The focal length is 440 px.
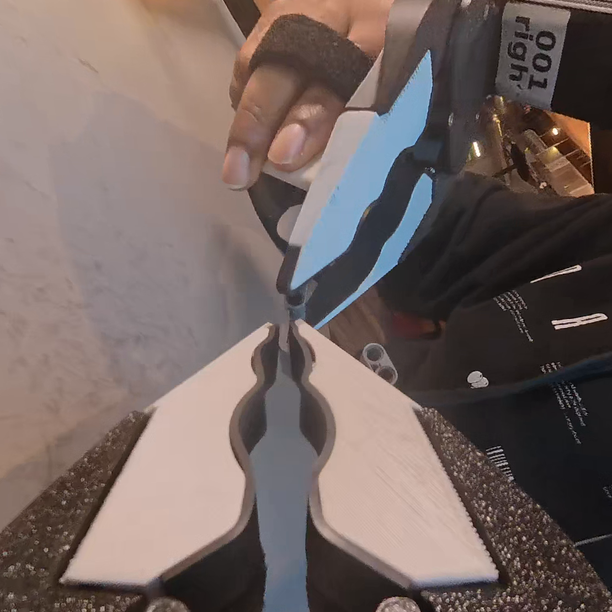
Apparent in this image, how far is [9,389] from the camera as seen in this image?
0.380 ft

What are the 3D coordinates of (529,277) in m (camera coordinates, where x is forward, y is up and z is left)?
(0.387, 0.018, -0.186)

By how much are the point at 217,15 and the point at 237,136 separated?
0.448 metres

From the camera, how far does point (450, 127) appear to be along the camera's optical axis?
8.17 inches

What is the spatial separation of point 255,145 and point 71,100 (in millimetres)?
92

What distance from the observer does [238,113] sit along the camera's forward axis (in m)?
0.183

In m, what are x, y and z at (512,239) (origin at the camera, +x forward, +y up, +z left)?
(0.412, 0.052, -0.181)

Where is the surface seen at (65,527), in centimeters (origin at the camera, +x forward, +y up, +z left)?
(6.5, -3.6, 3.9)

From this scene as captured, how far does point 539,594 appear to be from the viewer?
0.190ft

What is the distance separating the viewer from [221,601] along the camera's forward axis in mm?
67

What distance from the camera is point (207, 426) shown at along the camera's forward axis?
8.8 centimetres

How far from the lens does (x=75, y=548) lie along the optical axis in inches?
2.43

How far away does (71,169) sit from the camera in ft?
0.609

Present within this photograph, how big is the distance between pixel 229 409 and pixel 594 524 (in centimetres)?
22.9

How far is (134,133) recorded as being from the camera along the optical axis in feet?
0.814
